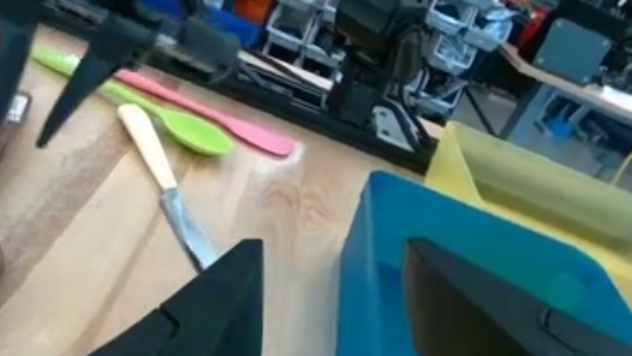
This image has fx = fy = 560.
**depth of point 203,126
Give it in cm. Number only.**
47.0

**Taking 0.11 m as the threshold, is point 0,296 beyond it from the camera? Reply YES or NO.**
YES

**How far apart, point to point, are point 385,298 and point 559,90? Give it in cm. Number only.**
190.1

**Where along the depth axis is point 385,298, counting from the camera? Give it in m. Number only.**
0.386

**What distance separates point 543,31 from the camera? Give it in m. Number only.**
2.065

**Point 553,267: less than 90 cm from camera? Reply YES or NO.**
YES

